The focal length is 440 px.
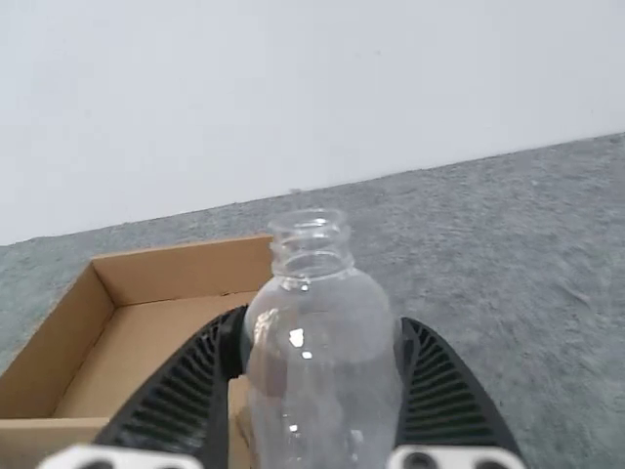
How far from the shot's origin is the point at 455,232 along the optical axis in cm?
34.6

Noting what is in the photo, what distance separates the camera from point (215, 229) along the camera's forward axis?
462mm

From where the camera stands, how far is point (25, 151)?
0.486 meters

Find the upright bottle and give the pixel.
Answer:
(317, 333)

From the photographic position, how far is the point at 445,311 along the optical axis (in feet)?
0.940

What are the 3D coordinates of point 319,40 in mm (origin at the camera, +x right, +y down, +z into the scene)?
(-2, -180, 408)

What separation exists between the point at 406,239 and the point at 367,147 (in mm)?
148

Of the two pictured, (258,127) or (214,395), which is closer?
(214,395)

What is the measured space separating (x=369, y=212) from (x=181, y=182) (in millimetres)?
227

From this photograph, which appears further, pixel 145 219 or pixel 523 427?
pixel 145 219

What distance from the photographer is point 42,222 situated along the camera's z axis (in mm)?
537

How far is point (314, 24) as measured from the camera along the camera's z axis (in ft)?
1.317

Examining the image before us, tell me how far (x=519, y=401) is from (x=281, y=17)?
0.357 metres

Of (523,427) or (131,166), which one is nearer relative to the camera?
(523,427)

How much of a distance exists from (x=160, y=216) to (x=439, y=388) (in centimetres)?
48.1

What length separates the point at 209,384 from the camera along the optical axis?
98 mm

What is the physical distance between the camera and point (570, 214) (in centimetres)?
33.6

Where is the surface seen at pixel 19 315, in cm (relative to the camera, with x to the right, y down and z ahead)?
(-29.0, 7.6, 42.2)
